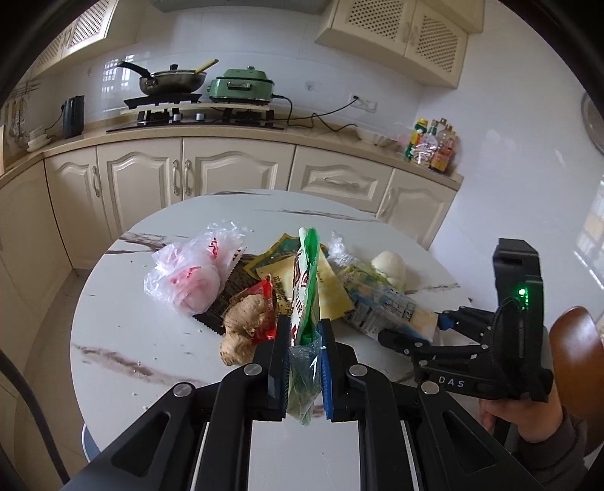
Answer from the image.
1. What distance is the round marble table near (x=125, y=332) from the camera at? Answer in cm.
About 19.5 cm
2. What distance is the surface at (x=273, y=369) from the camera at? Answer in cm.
About 8.1 cm
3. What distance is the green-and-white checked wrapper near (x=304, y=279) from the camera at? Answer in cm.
About 12.8 cm
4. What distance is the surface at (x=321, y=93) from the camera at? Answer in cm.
About 108.3 cm
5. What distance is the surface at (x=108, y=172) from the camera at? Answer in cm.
About 64.1 cm
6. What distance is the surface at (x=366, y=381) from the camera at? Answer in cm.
About 7.1 cm
